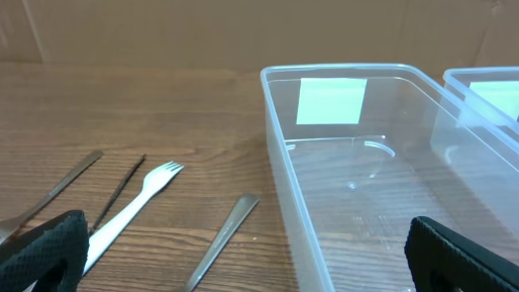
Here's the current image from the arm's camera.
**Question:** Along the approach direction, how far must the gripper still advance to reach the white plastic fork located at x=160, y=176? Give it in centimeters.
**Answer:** 21.3 centimeters.

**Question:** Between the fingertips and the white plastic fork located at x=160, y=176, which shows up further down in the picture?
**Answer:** The fingertips.

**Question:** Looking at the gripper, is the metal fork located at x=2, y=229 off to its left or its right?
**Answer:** Left.

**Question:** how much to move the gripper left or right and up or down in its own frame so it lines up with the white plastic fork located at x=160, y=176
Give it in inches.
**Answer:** 3.8 inches left / 5.7 inches down.

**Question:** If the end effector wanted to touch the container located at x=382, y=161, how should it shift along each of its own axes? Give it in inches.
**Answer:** 6.2 inches right / 6.0 inches down / 10.0 inches forward.

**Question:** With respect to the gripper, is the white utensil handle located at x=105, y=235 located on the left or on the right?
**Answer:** Left.

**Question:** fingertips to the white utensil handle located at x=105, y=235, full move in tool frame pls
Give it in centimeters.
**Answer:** 12.7 centimeters left / 15.3 centimeters down / 13.9 centimeters forward.

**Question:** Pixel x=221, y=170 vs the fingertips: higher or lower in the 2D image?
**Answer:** Higher.

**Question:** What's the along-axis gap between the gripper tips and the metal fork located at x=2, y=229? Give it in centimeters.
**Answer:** 13.6 centimeters.

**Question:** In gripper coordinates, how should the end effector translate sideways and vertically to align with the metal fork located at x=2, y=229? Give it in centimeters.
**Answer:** 21.4 centimeters left / 14.4 centimeters down.

